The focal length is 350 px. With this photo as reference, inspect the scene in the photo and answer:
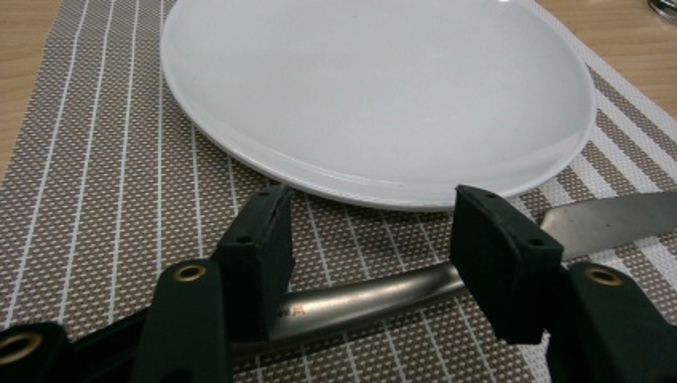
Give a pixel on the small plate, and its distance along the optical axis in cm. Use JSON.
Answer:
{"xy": [376, 88], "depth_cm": 16.5}

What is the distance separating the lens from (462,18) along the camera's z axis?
20.8cm

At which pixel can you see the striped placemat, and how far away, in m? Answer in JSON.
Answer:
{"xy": [96, 160], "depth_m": 0.130}

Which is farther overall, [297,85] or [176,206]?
[297,85]

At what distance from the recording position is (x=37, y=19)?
0.177 m

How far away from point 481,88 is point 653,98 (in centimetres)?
10.8

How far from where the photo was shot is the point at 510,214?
7.7cm

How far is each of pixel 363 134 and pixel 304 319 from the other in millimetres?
80

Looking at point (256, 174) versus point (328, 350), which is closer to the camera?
point (328, 350)

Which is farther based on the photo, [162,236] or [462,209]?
[162,236]

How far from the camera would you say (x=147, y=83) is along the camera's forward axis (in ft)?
0.517

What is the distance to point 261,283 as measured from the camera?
68 mm

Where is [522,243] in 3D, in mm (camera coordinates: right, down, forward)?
(36, 10, 66)

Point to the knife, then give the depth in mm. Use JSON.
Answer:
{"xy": [446, 276], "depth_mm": 109}

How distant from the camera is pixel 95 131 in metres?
0.138

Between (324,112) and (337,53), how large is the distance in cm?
4.6

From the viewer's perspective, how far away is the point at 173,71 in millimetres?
136

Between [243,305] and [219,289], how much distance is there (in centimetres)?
1.1

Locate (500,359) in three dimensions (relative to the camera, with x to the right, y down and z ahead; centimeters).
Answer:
(4.9, 5.0, 10.3)

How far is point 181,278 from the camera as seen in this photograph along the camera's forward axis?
0.063 m
